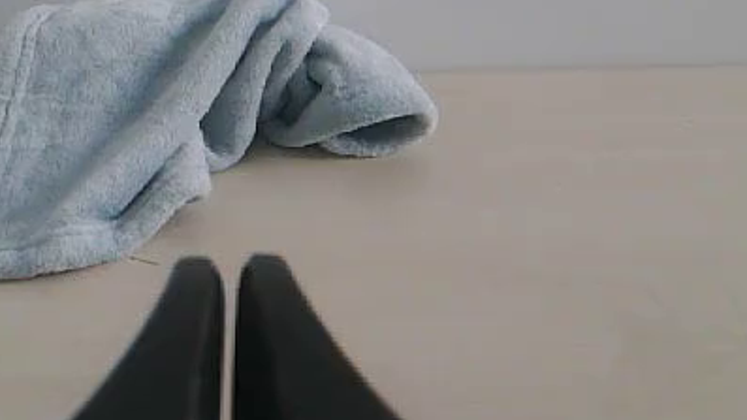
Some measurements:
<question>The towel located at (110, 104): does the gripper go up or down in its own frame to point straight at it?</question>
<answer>Down</answer>
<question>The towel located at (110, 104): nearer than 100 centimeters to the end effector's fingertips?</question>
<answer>Yep</answer>
